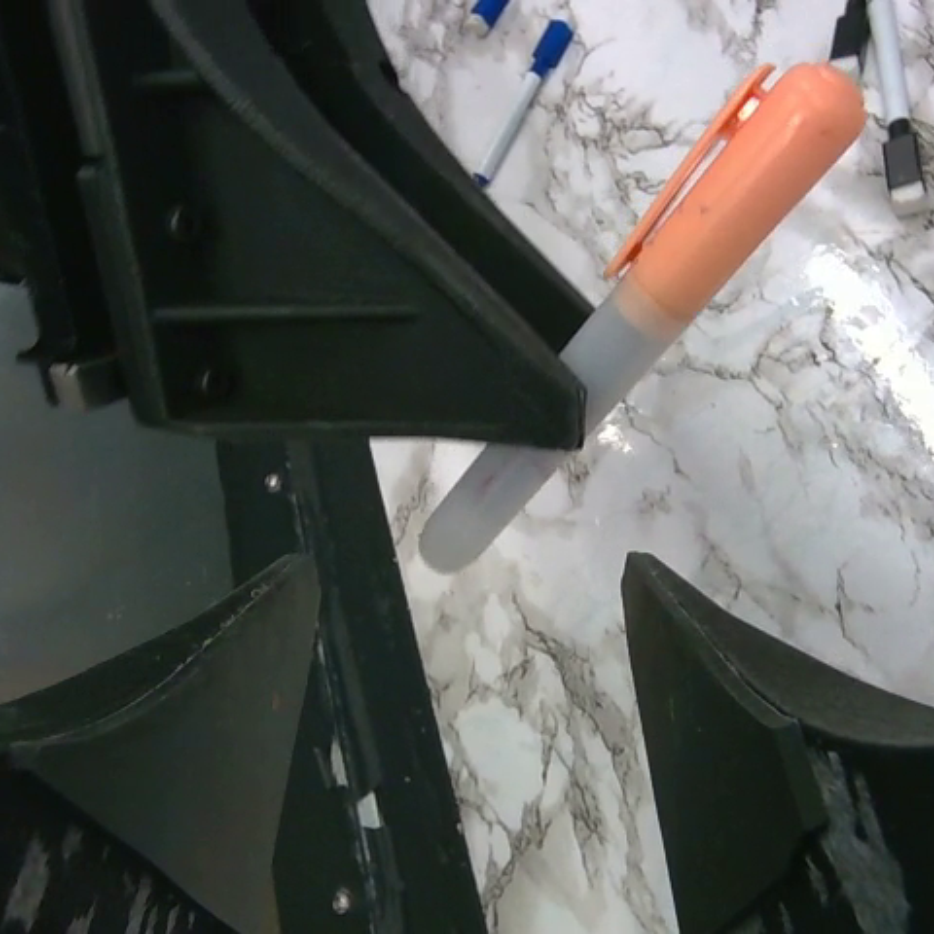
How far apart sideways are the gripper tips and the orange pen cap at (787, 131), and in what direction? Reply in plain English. The side offset from the fingertips to the orange pen cap works out to 4.7 cm to the right.
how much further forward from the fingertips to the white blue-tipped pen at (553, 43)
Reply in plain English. The axial distance from the jaws to the white blue-tipped pen at (553, 43) is 39.0 cm.
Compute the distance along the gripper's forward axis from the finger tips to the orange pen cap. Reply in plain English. Projected onto the approach axis, the distance from the fingertips to the orange pen cap comes to 2.4 cm.
